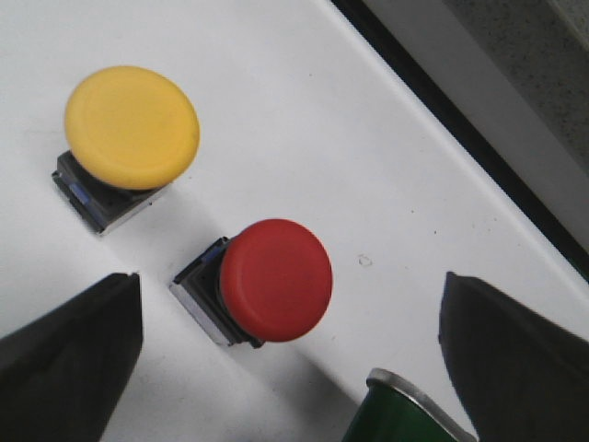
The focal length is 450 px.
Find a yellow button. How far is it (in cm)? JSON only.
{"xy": [132, 123], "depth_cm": 13.4}
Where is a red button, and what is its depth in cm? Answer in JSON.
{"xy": [274, 281], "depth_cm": 14.1}
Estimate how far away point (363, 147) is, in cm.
26.9
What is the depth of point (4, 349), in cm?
6.8
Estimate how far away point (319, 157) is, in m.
0.253
